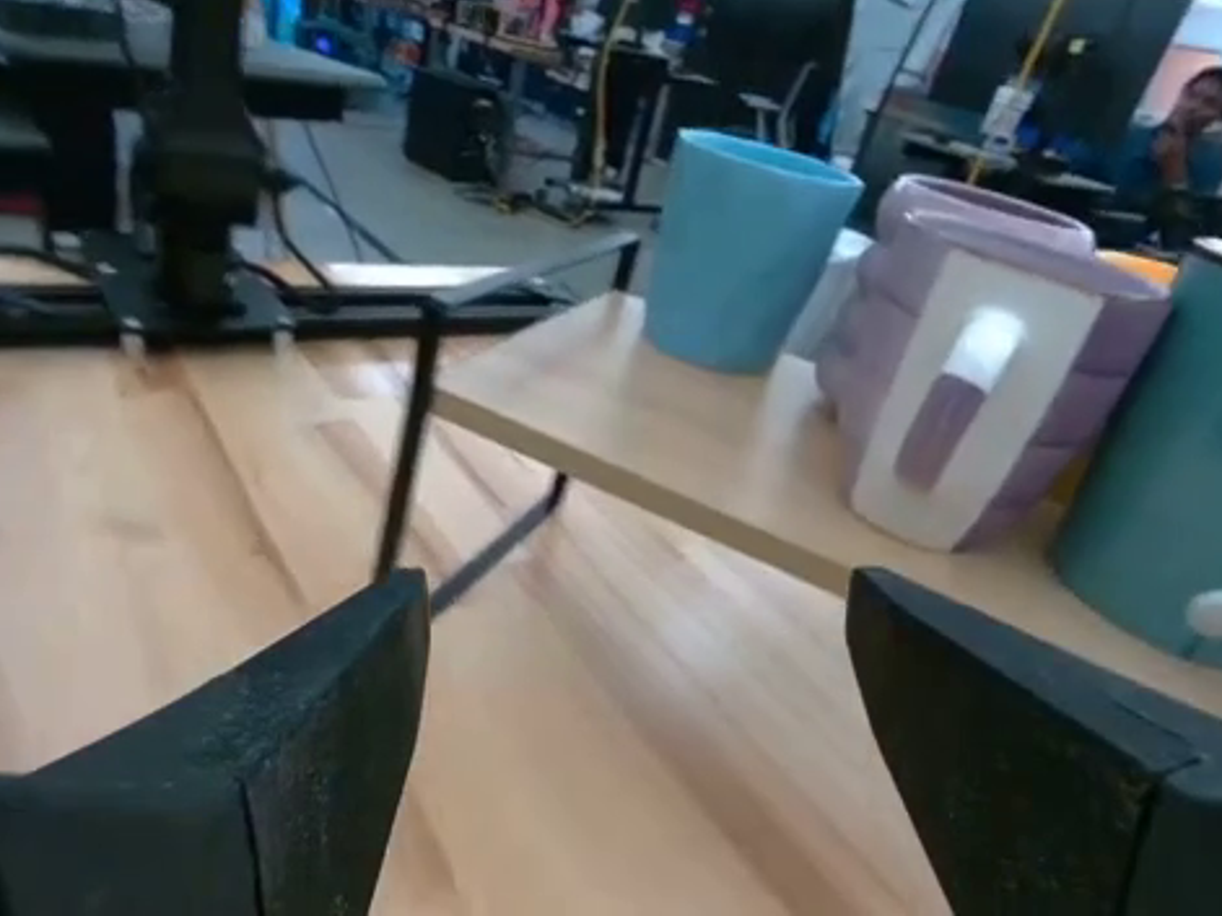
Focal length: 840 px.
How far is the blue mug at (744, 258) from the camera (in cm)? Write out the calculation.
Physical size ≈ 7.6 cm
Edges: (659, 235), (817, 278)
Size in pixels = √((817 - 659)² + (278 - 235)²) = 164 px
Depth = focal length · physical size / size in pixels = 840 · 7.6 / 164 = 38.9 cm
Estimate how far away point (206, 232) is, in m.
0.61
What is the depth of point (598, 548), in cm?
51.7
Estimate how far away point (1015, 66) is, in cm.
258.9
